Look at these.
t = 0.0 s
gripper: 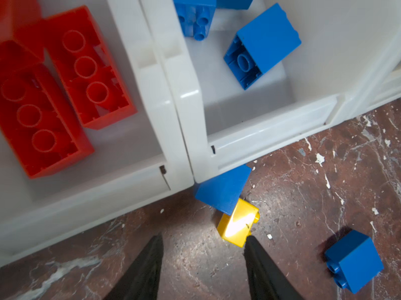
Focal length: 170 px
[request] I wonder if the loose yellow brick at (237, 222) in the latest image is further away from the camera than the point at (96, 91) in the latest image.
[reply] yes
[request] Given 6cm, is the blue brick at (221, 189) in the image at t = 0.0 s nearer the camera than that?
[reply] no
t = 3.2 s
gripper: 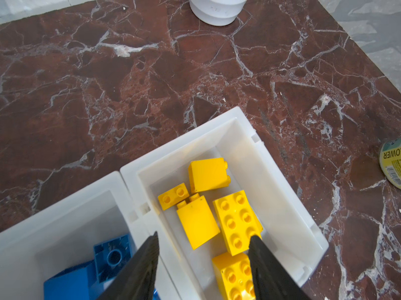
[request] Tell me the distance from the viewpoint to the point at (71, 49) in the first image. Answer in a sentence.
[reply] The point at (71, 49) in the first image appears at a camera distance of 10.9cm.
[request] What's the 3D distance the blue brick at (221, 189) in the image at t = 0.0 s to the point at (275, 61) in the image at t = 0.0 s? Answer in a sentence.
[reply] The distance of the blue brick at (221, 189) in the image at t = 0.0 s from the point at (275, 61) in the image at t = 0.0 s is about 9.3cm.
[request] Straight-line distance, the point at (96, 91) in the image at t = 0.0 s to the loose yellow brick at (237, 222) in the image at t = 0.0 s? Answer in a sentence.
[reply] The segment joining the point at (96, 91) in the image at t = 0.0 s and the loose yellow brick at (237, 222) in the image at t = 0.0 s has a length of 13.2cm.
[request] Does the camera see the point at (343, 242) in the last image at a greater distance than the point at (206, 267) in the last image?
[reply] yes
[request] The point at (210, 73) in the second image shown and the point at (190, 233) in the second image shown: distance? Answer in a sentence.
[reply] The point at (210, 73) in the second image shown and the point at (190, 233) in the second image shown are 22.0cm apart.
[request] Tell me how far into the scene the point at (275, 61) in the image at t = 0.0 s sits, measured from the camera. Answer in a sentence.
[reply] As far as I can tell, the point at (275, 61) in the image at t = 0.0 s is 11.5cm from the camera.
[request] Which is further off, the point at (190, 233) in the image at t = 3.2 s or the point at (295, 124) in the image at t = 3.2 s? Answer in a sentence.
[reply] Checking the point at (190, 233) in the image at t = 3.2 s against the point at (295, 124) in the image at t = 3.2 s, the farther from the camera turns out to be the point at (295, 124) in the image at t = 3.2 s.
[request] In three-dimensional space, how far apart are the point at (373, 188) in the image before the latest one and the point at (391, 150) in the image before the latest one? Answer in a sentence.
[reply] The direct distance between the point at (373, 188) in the image before the latest one and the point at (391, 150) in the image before the latest one works out to 4.4cm.
